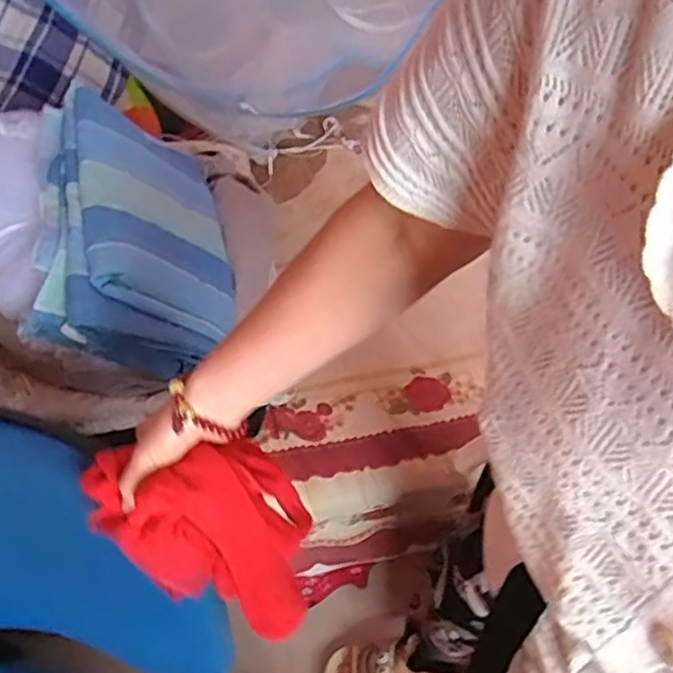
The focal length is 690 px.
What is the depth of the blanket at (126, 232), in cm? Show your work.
Edge pixels: (92, 89), (92, 354)
Physical size ~ 36.8 cm
Size in the image = 354 - 89 = 265 px
Distance = focal length * physical size / size in the image = 690 * 36.8 / 265 = 95.8 cm
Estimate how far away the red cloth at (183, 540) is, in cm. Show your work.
Edge pixels: (100, 451), (299, 626)
Physical size ~ 23.3 cm
Size in the image = sqrt((299 - 100)**2 + (626 - 451)**2) = 265 px
Distance = focal length * physical size / size in the image = 690 * 23.3 / 265 = 60.7 cm
